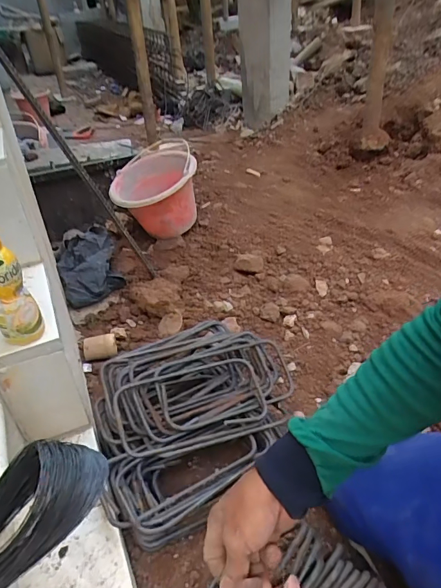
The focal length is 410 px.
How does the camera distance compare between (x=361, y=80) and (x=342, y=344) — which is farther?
(x=361, y=80)

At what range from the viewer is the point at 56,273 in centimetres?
118.9

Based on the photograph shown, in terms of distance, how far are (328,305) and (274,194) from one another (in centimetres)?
57.9

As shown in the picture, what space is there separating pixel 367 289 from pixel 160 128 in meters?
1.824

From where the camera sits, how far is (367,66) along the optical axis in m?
1.777

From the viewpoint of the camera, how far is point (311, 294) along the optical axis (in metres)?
1.087

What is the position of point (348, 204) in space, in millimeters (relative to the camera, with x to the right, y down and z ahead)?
(422, -297, 1368)

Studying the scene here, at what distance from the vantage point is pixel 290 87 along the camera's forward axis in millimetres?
1875

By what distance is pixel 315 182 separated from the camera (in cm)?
149.6

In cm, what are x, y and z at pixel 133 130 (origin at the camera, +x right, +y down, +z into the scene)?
(-55.9, -104.9, 265.3)

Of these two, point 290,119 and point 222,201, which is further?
point 290,119

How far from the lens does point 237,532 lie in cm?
38.0

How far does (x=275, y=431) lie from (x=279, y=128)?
1.478 m

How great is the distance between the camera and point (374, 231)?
125.1 centimetres

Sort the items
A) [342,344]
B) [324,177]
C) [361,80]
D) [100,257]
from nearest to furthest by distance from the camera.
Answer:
[342,344] < [100,257] < [324,177] < [361,80]

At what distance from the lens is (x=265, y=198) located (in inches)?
57.83

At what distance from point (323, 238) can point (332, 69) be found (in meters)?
1.091

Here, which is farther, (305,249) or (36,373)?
(305,249)

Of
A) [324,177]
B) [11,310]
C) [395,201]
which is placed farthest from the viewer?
[324,177]

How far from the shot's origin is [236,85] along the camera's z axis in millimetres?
2529

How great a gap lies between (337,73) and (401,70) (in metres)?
0.275

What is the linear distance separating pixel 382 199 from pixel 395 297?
470mm

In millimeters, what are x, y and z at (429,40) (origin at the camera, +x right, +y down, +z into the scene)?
(895, -1086, 1775)
